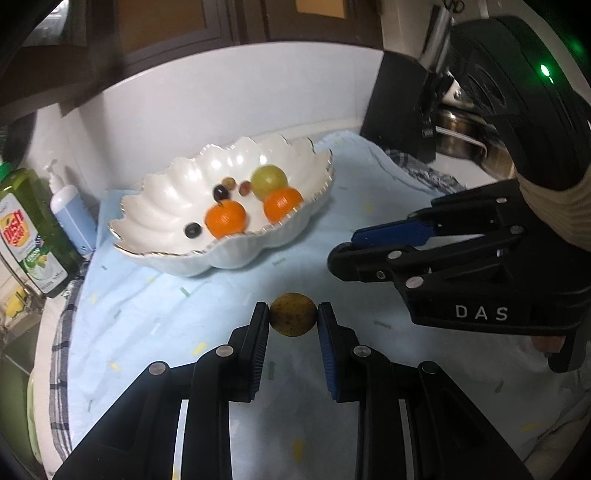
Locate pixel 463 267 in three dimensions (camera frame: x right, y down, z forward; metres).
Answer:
(0.063, 0.006, 0.066)

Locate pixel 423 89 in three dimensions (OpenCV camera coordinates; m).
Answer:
(0.219, -0.271, 0.261)

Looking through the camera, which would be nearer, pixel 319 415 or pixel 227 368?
pixel 227 368

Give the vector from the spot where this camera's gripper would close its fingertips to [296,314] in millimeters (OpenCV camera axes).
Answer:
(2, -2, -14)

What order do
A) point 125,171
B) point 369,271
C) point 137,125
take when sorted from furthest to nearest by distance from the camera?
point 125,171, point 137,125, point 369,271

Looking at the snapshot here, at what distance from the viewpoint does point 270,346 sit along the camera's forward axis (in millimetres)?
164

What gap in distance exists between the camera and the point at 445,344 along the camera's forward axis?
14.1cm

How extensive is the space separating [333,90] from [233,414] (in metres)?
0.55

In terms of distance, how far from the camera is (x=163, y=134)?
0.30 metres

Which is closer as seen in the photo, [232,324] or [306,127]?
[232,324]

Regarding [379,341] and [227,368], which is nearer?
[227,368]

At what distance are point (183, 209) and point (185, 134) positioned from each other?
13.9cm

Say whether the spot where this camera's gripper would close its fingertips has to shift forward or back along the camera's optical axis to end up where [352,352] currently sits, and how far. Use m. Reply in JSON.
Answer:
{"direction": "back", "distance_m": 0.053}

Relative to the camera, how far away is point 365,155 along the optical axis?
383 mm

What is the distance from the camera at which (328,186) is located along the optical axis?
204 mm

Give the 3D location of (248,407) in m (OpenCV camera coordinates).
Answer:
(-0.031, 0.109, 0.129)

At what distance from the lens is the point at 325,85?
1.247 feet

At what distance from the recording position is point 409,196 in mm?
287

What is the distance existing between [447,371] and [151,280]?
30.1 centimetres

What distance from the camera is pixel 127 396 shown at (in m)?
0.05

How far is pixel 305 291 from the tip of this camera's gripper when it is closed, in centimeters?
6.9

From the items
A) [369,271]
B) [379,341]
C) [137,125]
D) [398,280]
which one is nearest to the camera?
[398,280]

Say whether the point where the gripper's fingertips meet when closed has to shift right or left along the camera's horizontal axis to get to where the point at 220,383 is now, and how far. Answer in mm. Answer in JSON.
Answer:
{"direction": "left", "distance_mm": 23}

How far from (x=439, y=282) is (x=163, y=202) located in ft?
1.16

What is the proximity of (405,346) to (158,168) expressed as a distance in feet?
1.42

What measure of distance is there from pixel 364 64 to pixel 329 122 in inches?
7.32

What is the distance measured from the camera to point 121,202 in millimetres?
238
